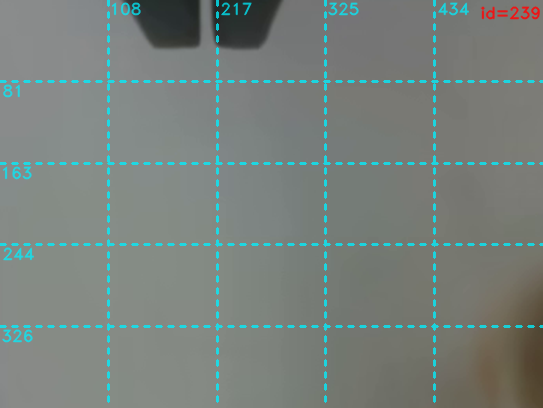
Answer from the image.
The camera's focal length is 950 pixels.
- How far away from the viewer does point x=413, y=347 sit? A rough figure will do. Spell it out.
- Twenty-seven centimetres.
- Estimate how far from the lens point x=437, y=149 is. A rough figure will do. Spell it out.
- Twenty-eight centimetres.
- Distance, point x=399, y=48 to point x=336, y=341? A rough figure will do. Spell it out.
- Nine centimetres.
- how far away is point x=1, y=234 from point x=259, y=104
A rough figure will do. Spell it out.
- Ten centimetres.
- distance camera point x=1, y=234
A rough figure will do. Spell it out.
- Thirty-one centimetres.
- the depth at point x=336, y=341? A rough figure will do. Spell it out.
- Twenty-seven centimetres.
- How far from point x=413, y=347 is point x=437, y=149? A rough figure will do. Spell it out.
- Six centimetres.
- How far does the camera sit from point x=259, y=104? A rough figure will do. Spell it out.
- Thirty centimetres.
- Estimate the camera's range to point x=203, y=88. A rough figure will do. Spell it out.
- Thirty centimetres.
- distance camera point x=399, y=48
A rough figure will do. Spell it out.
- Twenty-nine centimetres.
